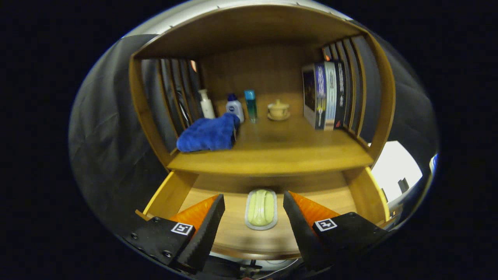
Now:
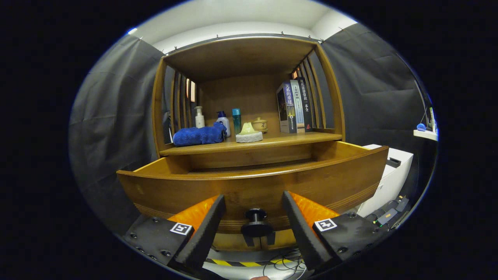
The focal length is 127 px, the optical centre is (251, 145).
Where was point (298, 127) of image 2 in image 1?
[326, 124]
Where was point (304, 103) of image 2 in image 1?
[339, 95]
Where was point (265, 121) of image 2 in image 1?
[285, 107]
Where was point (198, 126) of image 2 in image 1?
[206, 114]
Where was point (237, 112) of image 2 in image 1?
[251, 96]
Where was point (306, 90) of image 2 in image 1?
[344, 78]
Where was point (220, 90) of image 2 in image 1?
[228, 64]
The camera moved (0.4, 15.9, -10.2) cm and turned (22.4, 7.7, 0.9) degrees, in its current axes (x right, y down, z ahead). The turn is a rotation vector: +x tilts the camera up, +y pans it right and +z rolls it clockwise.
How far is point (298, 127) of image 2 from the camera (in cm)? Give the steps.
In image 1: (326, 124)
Lens distortion: too large to triangulate
Estimated depth ≈ 50.8 cm
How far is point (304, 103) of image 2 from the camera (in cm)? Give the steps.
In image 1: (339, 95)
Lens distortion: too large to triangulate
Estimated depth ≈ 48.7 cm
